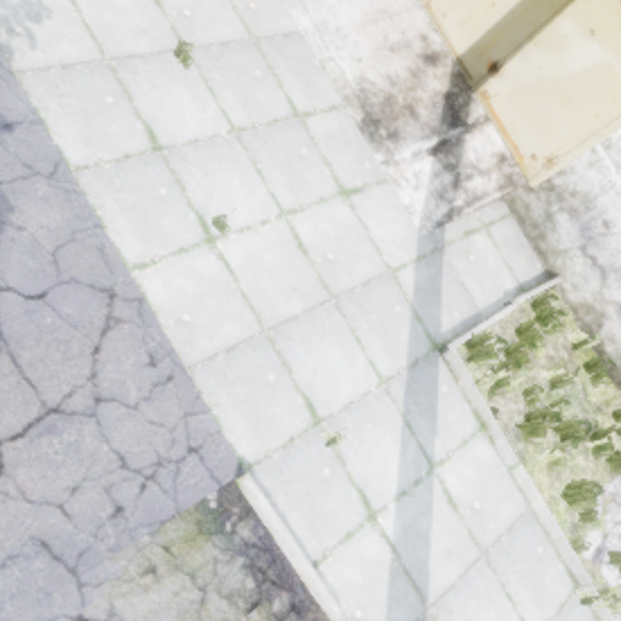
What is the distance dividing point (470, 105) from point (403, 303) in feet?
10.5

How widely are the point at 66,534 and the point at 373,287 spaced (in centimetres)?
428

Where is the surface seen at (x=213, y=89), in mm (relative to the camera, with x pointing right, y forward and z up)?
(-1052, 7795, 2233)

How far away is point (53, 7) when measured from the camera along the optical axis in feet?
22.9

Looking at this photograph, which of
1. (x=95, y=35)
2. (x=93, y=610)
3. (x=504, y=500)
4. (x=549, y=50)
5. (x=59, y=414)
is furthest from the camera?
(x=549, y=50)

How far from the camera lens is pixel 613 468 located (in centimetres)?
906

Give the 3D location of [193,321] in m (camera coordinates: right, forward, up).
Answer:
(-1.07, 6.39, -0.13)

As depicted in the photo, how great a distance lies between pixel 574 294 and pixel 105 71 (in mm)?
6407

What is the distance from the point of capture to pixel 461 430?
783 centimetres

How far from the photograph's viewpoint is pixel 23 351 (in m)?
5.34

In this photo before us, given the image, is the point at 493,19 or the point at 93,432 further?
the point at 493,19

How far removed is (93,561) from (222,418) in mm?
1680

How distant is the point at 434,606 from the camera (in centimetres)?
661

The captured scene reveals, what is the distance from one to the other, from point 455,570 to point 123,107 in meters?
5.45

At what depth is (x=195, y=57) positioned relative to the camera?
784 cm

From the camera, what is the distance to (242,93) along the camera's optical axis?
803cm

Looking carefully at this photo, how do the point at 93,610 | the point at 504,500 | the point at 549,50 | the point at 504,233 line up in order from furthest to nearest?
the point at 504,233, the point at 549,50, the point at 504,500, the point at 93,610

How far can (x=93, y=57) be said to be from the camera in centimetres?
702

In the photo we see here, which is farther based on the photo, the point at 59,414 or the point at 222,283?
the point at 222,283

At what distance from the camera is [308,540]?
20.0 feet

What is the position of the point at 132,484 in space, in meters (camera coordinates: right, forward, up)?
(-1.40, 5.38, -1.37)

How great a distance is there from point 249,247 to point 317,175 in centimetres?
148
